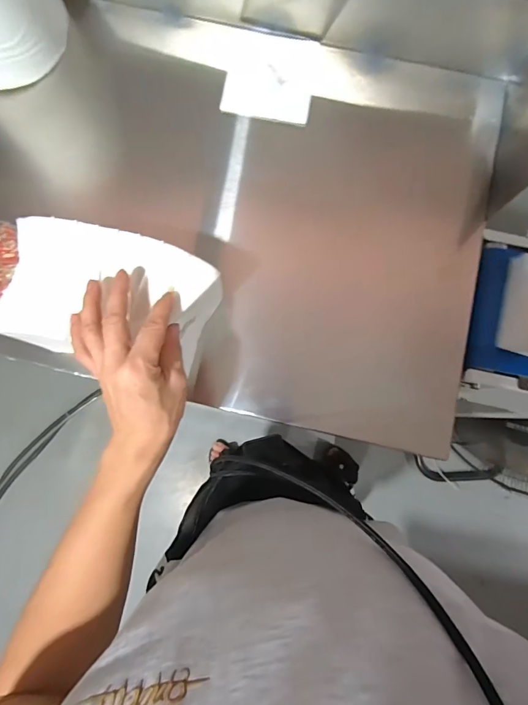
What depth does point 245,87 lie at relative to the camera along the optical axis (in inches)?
20.55

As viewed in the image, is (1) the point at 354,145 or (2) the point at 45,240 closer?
(2) the point at 45,240

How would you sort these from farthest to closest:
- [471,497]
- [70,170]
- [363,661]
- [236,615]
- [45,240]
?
[471,497] → [70,170] → [45,240] → [236,615] → [363,661]

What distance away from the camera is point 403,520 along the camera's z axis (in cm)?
125.4

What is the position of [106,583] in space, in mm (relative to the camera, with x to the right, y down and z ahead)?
(-128, 187, 323)

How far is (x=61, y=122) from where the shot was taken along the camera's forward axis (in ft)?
2.03

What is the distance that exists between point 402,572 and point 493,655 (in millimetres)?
54

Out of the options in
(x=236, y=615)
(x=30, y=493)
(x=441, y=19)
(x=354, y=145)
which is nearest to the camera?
(x=236, y=615)

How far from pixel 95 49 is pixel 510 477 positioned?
1.37 meters

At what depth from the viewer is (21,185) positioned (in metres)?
0.68

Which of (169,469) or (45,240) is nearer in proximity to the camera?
(45,240)

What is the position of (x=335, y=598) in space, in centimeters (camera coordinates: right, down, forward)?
(3.9, 13.4, 21.8)

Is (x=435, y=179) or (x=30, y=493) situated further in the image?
(x=30, y=493)

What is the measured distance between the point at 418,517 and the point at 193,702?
1335 millimetres

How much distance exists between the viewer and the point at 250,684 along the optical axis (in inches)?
7.27

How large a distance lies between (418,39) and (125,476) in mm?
625

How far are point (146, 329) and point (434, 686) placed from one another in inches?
11.21

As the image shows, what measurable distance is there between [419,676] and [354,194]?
24.46 inches

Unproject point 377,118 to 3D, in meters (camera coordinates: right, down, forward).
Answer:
(0.164, -0.339, 0.578)

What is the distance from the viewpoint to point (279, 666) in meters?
0.19

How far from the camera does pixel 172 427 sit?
335 millimetres

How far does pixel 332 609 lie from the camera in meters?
0.21

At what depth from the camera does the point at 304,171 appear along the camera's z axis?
67.2cm
